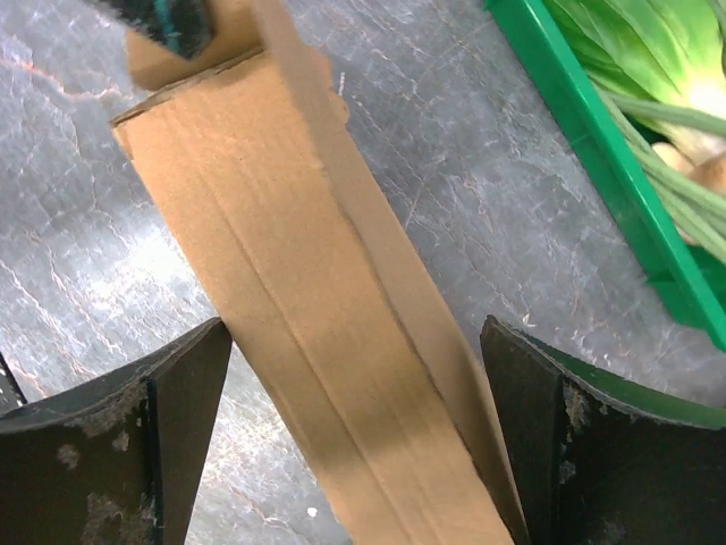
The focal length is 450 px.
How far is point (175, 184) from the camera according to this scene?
13.5 centimetres

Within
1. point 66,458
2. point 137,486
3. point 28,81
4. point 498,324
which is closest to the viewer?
point 66,458

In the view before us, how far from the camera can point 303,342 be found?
13.6 cm

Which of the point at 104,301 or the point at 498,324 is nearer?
the point at 498,324

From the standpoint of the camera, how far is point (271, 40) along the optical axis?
129 mm

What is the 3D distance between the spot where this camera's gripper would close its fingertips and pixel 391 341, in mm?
21

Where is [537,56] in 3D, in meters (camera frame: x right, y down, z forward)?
(0.130, -0.160, 0.324)

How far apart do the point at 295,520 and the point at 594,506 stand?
317mm

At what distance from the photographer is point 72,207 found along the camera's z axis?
0.338m

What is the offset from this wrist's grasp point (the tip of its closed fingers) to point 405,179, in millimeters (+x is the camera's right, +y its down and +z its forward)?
(37, -91, 199)

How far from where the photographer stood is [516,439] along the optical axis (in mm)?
119

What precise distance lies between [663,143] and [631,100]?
0.050 meters

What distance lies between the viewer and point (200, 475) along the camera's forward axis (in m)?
0.122

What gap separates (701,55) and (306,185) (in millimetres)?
304

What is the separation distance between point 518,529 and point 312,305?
9.1cm

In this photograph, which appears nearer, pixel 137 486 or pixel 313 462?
pixel 137 486

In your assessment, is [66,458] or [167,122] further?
[167,122]

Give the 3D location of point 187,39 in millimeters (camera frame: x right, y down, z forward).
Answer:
(-45, -61, 114)

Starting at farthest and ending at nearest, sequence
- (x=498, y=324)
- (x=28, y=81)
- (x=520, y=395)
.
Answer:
(x=28, y=81), (x=498, y=324), (x=520, y=395)

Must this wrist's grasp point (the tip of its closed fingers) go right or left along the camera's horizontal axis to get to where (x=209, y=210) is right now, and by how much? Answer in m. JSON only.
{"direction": "left", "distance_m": 0.044}

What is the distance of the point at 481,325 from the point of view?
1.148 ft

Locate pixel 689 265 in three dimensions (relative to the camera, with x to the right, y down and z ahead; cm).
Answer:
(21.9, -0.5, 29.3)

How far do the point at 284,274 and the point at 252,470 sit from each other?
264 millimetres

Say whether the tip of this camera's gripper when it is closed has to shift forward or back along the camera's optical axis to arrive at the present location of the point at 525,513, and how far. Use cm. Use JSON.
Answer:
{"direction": "back", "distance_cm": 3.7}

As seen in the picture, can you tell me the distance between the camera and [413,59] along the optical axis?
0.349 metres

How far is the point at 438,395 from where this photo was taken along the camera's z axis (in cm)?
13.1

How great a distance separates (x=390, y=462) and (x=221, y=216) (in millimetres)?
92
